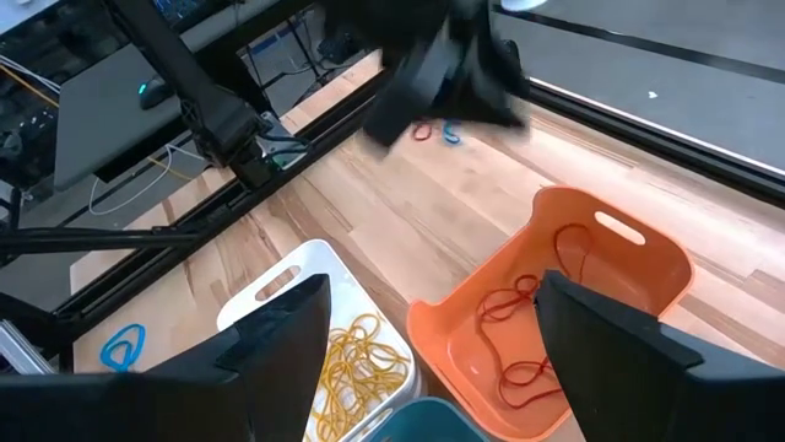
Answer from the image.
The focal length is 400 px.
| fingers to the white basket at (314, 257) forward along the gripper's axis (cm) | 30 |
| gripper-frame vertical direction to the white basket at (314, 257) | down |
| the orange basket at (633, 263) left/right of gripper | right |
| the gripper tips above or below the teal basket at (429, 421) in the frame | above |
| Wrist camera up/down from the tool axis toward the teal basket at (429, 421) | down |
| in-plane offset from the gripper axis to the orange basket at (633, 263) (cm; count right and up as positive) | 20, -11 |
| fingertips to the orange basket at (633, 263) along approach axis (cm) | 23 |
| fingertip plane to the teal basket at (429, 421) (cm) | 14 |
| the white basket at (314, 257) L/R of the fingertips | left |
